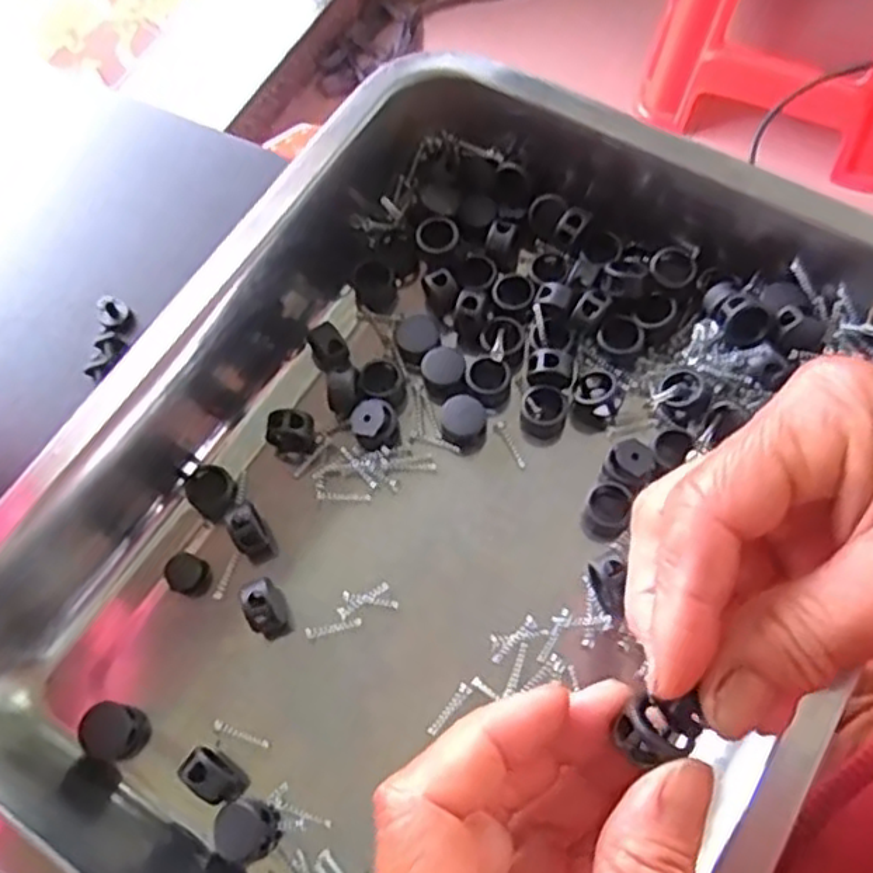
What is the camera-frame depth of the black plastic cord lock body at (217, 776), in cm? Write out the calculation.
Edges: (188, 754), (236, 799)
Actual size across the view ≈ 2.0 cm
Apparent size = √((236 - 188)² + (799 - 754)²) = 66 px
Focal length ≈ 830 px
Distance from the camera = focal length · actual size / apparent size = 830 · 2.0 / 66 = 25.2 cm
